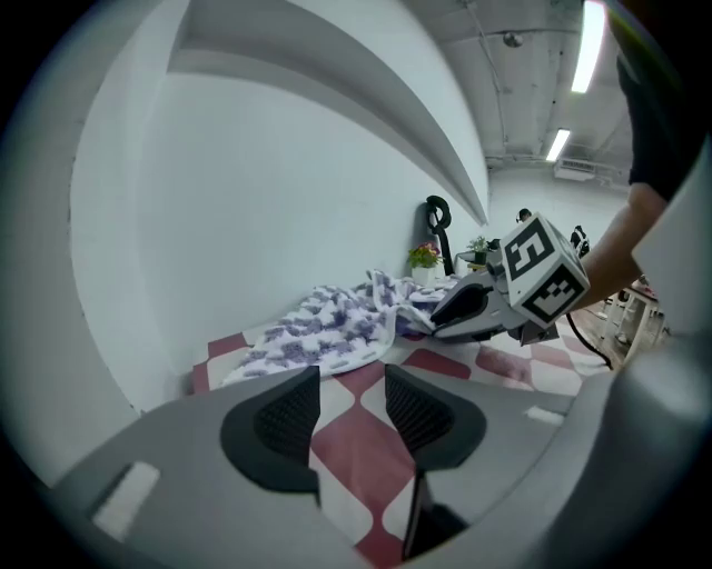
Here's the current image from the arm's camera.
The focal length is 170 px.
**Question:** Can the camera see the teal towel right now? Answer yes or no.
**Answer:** No.

**Question:** Find the depth of the towel at pixel [324, 328]. I need it in centimetres.
**Answer:** 26.4 centimeters.

